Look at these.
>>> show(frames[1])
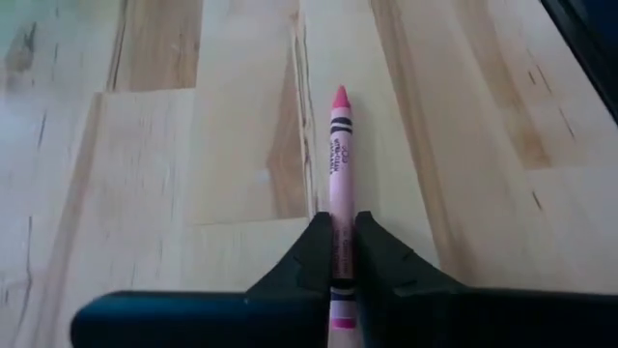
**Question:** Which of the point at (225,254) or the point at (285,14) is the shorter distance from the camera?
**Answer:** The point at (225,254).

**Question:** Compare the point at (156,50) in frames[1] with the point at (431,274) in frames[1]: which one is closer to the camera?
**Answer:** The point at (431,274) in frames[1].

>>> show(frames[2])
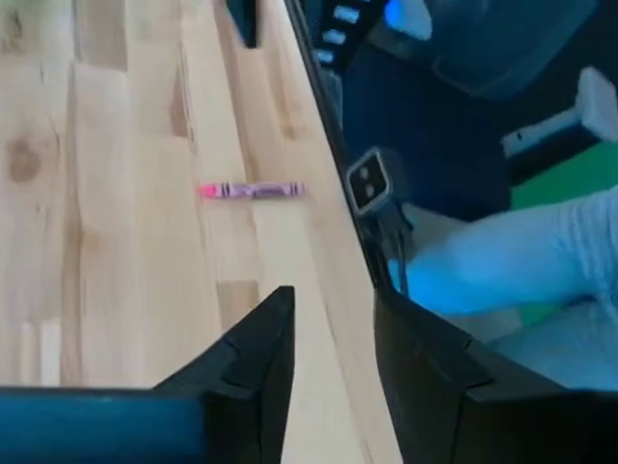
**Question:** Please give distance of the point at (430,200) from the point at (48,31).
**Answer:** About 33.4 inches.

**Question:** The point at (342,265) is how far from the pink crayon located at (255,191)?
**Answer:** About 3.7 inches.

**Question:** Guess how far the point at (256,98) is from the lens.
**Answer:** About 15.7 inches.

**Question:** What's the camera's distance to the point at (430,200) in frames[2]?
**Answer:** About 39.7 inches.

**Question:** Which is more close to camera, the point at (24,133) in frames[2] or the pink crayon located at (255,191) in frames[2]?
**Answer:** The point at (24,133) in frames[2].

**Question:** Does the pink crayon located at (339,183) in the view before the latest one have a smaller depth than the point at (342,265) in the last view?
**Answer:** Yes.

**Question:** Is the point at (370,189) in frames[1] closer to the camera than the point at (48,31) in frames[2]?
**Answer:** Yes.

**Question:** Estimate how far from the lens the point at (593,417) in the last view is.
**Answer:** About 1.5 inches.

